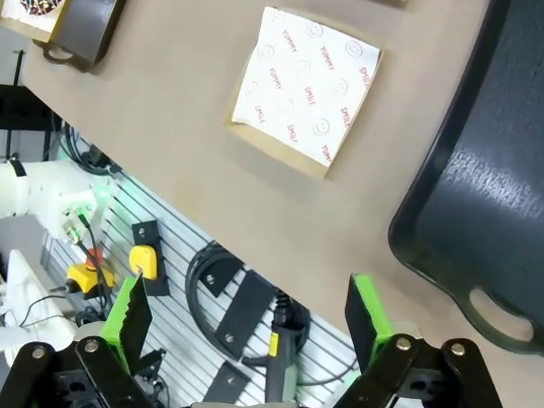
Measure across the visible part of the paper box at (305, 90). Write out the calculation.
Actual size ≈ 12.4 cm
Edge pixels: (248, 65), (356, 114)
Size in the image = √((356 - 248)² + (114 - 65)²) = 119 px
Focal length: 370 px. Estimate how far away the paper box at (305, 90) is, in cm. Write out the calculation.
Distance from the camera = focal length × actual size / size in the image = 370 × 12.4 / 119 = 38.6 cm
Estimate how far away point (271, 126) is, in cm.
39.9
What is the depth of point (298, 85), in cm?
37.8
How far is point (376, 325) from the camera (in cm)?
9.9
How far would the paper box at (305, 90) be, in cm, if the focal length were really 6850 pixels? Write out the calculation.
Distance from the camera = focal length × actual size / size in the image = 6850 × 12.4 / 119 = 713.8 cm
